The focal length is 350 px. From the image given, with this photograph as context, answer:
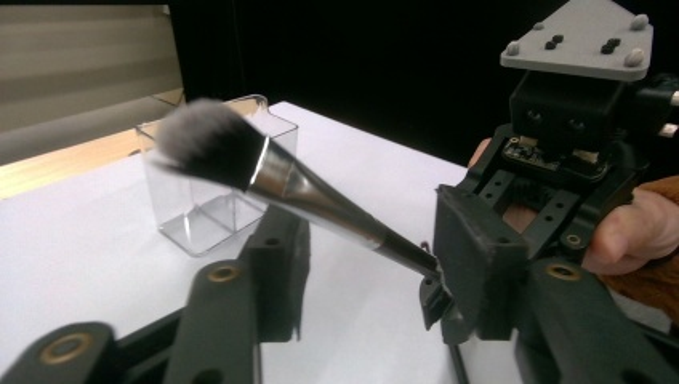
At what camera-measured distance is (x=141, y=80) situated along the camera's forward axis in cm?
145.8

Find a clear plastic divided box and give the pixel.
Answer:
(202, 221)

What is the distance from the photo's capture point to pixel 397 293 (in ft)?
0.960

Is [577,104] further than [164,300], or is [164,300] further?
[164,300]

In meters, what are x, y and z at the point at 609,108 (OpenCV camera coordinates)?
(0.119, -0.037, 0.152)

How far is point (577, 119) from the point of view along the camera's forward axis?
16.1cm

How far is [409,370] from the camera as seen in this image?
0.782 feet

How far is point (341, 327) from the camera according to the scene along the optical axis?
0.259m

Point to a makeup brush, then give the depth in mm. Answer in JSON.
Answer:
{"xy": [265, 172], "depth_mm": 65}

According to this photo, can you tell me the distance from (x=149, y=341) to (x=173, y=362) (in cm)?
1.9

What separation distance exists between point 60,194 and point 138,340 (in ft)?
1.187

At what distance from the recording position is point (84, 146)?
44.9 centimetres

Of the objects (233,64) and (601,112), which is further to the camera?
(233,64)

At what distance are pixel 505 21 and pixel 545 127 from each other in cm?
76.6

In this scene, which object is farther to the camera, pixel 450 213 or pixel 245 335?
pixel 450 213

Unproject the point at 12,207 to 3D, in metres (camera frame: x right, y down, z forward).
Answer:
(-0.296, 0.013, 0.312)

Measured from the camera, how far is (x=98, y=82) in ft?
4.341

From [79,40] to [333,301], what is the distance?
1.463 m

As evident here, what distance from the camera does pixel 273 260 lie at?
7.1 centimetres
